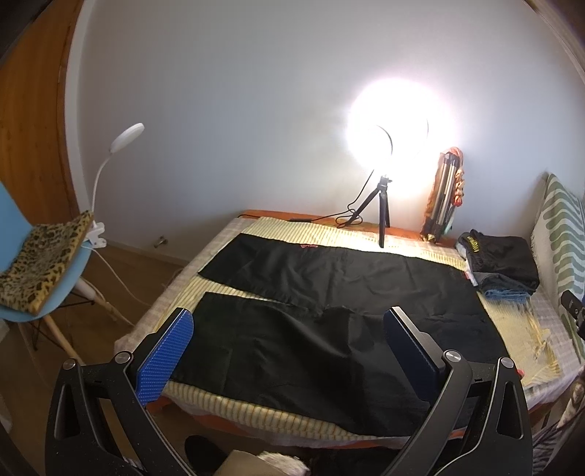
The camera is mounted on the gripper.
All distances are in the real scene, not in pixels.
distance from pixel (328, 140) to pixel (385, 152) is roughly 17.8 centimetres
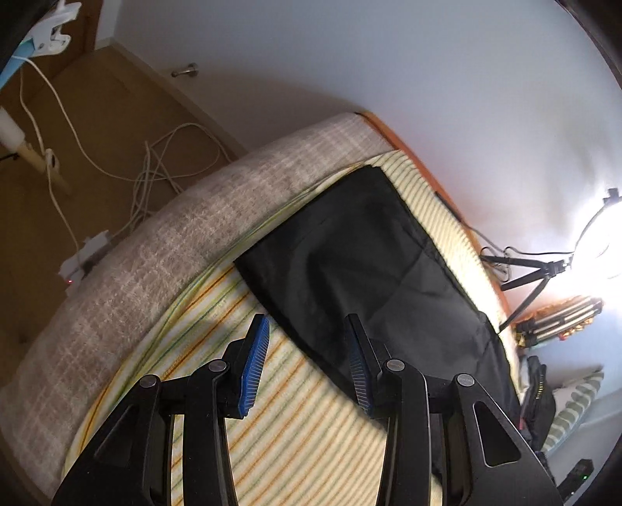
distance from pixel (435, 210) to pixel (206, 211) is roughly 30.7 centimetres
